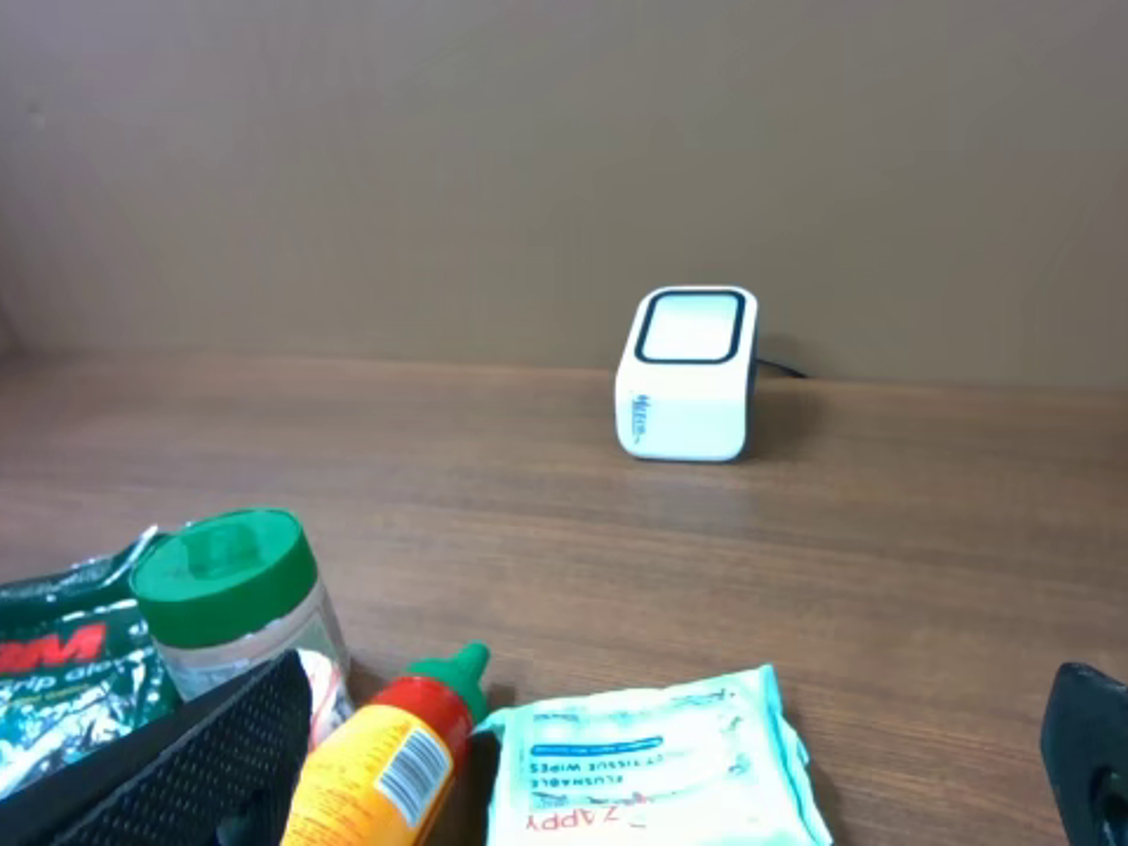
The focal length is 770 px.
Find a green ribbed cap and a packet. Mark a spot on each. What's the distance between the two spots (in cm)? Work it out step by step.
Green ribbed cap: at (222, 579), depth ≈ 29.7 cm
Packet: at (666, 764), depth ≈ 27.4 cm
Gap in the image plane ≈ 18.5 cm
Depth gap = 29.7 − 27.4 = 2.3 cm
Distance = √(gap in the image plane² + depth gap²) = √(18.5² + 2.3²) = 18.6 cm
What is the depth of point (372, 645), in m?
0.381
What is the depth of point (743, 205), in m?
0.591
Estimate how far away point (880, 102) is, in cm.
53.1
